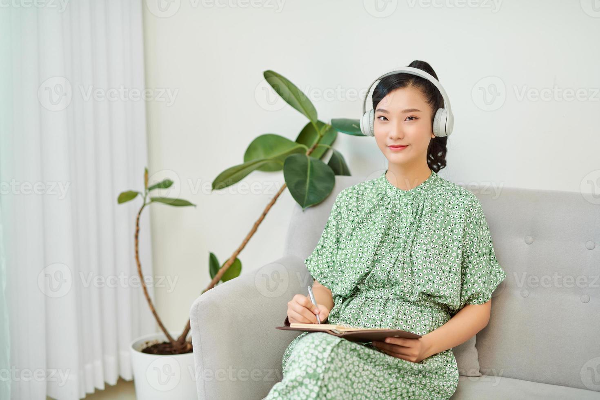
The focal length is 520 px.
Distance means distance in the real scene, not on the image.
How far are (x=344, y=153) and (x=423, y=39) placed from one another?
52 centimetres

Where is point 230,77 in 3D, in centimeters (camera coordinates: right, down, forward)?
(-30, -53, 224)

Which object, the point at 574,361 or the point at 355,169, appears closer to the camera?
the point at 574,361

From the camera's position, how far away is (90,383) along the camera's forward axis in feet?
6.83

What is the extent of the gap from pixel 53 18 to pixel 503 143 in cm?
166

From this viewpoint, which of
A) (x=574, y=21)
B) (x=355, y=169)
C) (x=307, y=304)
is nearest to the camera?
(x=307, y=304)

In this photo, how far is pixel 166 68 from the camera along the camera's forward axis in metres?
2.34

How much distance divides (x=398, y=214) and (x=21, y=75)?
1377 millimetres

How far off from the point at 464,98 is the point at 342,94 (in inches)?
18.7

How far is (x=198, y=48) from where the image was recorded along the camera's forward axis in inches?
89.9

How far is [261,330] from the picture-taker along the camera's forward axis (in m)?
1.33

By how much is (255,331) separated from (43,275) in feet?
3.26

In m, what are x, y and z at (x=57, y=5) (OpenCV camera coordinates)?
(-0.88, -0.71, 1.88)

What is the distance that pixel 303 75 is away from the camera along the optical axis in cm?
210

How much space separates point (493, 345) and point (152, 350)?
126 centimetres

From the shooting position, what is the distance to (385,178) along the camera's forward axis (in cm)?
147

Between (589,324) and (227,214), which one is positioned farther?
(227,214)

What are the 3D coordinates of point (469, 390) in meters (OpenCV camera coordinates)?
(0.43, 0.49, 1.32)

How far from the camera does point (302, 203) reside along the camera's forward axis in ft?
5.33

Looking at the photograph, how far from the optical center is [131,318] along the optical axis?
2.30 metres

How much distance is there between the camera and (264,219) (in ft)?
7.43

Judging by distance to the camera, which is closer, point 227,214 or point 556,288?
point 556,288

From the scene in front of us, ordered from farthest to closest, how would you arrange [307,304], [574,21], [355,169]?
[355,169]
[574,21]
[307,304]
